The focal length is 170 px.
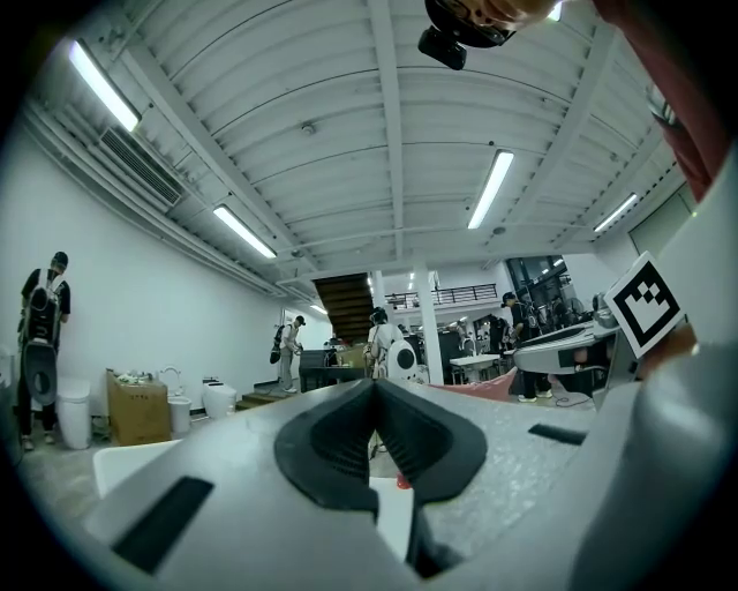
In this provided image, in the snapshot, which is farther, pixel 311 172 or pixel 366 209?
pixel 366 209

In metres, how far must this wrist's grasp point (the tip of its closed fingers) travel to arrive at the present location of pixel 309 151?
2.07

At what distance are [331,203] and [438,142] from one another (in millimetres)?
1470

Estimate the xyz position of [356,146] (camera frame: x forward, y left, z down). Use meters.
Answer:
(1.420, 0.138, -1.450)

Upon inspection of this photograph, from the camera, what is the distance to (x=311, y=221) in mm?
2421

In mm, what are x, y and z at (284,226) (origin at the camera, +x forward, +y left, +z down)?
(2399, 1314, -1005)

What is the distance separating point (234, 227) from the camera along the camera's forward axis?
181.0 cm

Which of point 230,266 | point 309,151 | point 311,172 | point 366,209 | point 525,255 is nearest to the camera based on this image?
point 309,151

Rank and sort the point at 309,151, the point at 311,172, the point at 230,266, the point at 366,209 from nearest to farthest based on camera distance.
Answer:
the point at 309,151 → the point at 311,172 → the point at 366,209 → the point at 230,266

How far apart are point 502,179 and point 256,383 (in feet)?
18.18

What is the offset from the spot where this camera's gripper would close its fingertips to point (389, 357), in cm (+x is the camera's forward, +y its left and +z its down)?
(137.8, -15.4, 51.6)

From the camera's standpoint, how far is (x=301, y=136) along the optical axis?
4.124 feet

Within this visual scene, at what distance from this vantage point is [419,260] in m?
3.34

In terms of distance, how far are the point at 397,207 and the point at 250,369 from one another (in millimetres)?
4291

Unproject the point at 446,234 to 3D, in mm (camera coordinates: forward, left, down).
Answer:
(2897, -1357, -1041)

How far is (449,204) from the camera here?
87.23 inches

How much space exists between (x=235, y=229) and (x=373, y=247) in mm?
2237

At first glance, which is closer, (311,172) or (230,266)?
(311,172)

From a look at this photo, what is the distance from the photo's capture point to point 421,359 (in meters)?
3.05

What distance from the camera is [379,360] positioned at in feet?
5.50

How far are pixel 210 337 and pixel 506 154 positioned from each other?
4807 mm

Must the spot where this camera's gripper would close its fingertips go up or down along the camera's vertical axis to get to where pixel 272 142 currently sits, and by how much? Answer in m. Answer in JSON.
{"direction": "up", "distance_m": 1.521}

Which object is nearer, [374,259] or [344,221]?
[344,221]

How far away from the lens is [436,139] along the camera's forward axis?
133.8 cm

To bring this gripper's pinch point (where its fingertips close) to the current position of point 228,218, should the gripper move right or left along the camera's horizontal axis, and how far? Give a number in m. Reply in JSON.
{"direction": "left", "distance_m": 1.698}

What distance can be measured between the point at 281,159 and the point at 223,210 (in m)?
0.88

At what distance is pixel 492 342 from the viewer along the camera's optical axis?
3428mm
